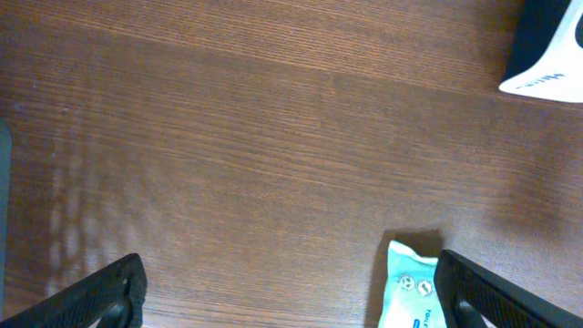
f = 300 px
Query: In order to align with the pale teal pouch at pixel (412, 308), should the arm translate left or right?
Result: Right
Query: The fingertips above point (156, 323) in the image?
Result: Yes
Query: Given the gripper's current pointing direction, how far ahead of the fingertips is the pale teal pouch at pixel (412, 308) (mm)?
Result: 113 mm
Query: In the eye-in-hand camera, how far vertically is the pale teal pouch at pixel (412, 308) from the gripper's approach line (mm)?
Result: 164 mm down
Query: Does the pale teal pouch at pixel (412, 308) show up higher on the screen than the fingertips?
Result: No
